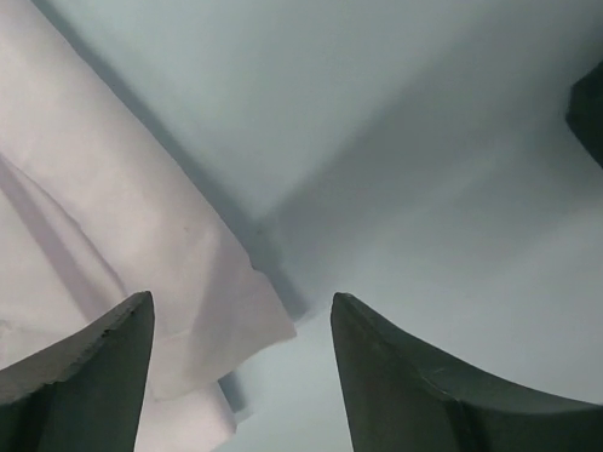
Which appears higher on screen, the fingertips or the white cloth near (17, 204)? The white cloth near (17, 204)
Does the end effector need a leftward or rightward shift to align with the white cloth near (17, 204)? Left
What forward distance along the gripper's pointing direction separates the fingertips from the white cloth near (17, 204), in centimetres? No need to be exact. 7 centimetres
